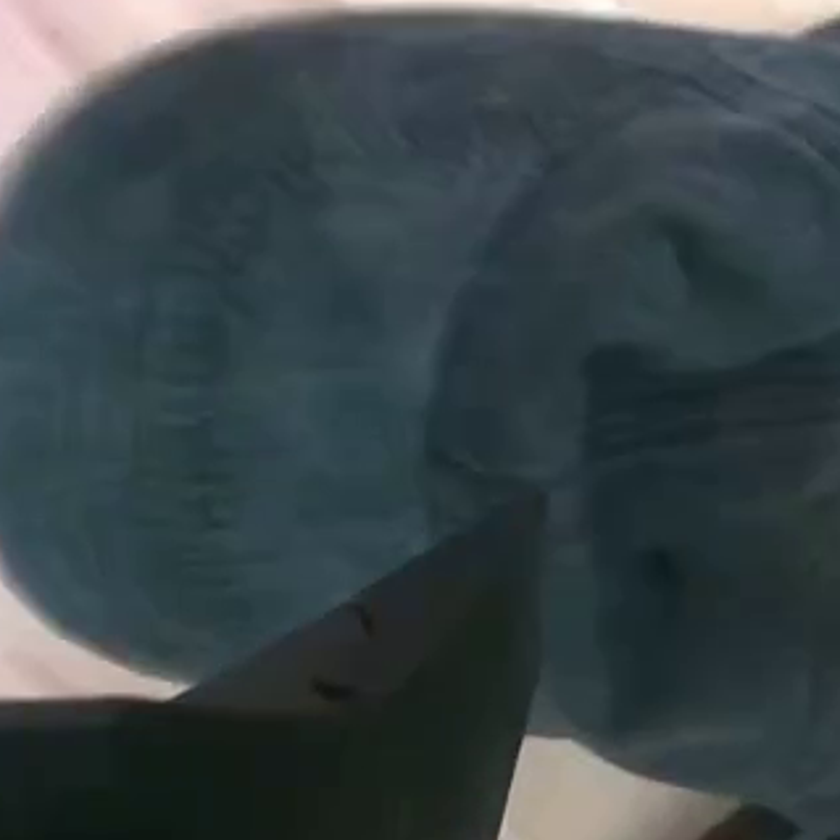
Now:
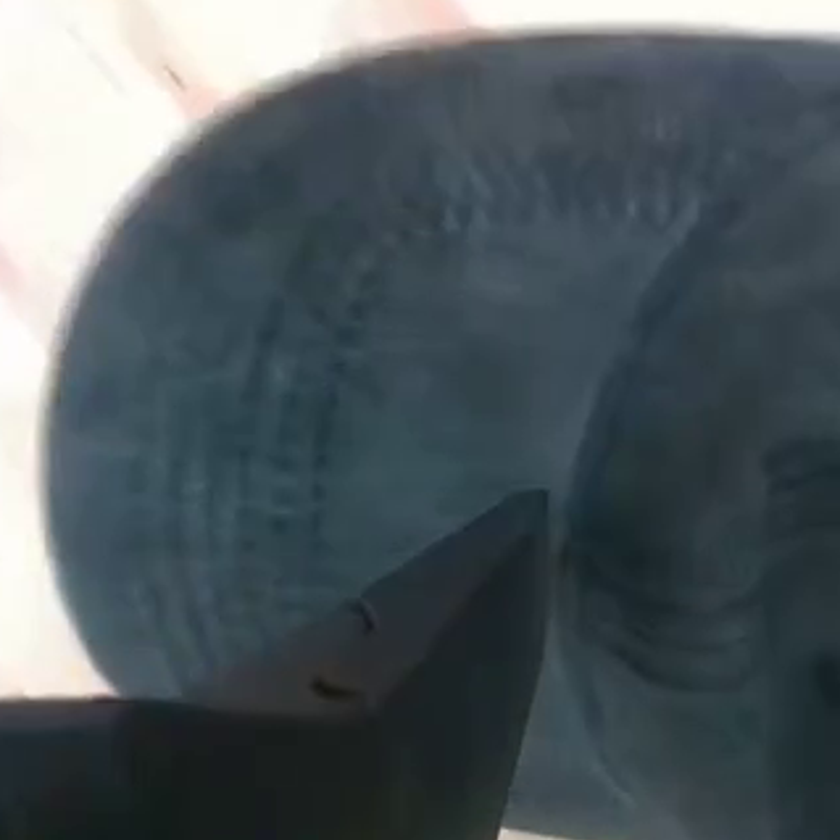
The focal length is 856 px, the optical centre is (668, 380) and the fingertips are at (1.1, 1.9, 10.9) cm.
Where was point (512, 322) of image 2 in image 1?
[376, 255]
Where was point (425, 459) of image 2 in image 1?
[304, 373]
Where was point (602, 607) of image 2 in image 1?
[452, 490]
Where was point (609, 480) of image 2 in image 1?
[456, 383]
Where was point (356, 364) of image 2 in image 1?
[241, 292]
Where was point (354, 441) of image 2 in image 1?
[241, 360]
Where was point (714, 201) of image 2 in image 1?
[545, 155]
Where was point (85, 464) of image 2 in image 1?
out of view
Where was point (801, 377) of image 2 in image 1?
[613, 299]
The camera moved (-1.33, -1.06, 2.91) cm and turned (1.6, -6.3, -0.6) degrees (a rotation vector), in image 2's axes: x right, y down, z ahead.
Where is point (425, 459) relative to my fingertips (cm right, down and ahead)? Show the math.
Match in image 1: (304, 373)
Lens distortion: small
Without the rotation = (304, 373) rotated by (-1.6, 6.3, 0.6) degrees = (411, 394)
Parallax in y = 394 − 459 = -65 px
Pixels from centre = 394 − 380 = 14 px
Depth = (focal length × move down − pixels from centre × move ahead) ÷ parallax = (856 × (-1.06) − 14 × 2.91) ÷ (-65) = (-907.36 − 40.74) ÷ (-65) = -948.1 ÷ (-65) = 14.6 cm
Right of the camera = (x − centre x) × depth ÷ focal length = (425 − 668) × 14.6 ÷ 856 = -4.1 cm
Down from the camera = (y − centre y) × depth ÷ focal length = (459 − 380) × 14.6 ÷ 856 = 1.3 cm
Offset = (right, down, depth) − fingertips = (-4.1, 1.3, 14.6) − (1.1, 1.9, 10.9) = (-5.2, -0.6, 3.7) cm
Between the fingers? no
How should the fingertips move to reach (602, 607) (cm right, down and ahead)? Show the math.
Match in image 1: (452, 490)
Lens distortion: small
Without the rotation = (452, 490) rotated by (-1.6, 6.3, 0.6) degrees = (548, 510)
Parallax in y = 510 − 607 = -97 px
Pixels from centre = 510 − 380 = 130 px
Depth = (focal length × move down − pixels from centre × move ahead) ÷ parallax = (856 × (-1.06) − 130 × 2.91) ÷ (-97) = (-907.36 − 378.3) ÷ (-97) = -1285.66 ÷ (-97) = 13.3 cm
Right of the camera = (x − centre x) × depth ÷ focal length = (602 − 668) × 13.3 ÷ 856 = -1.0 cm
Down from the camera = (y − centre y) × depth ÷ focal length = (607 − 380) × 13.3 ÷ 856 = 3.5 cm
Offset = (right, down, depth) − fingertips = (-1.0, 3.5, 13.3) − (1.1, 1.9, 10.9) = (-2.1, 1.6, 2.4) cm
Between the fingers? no
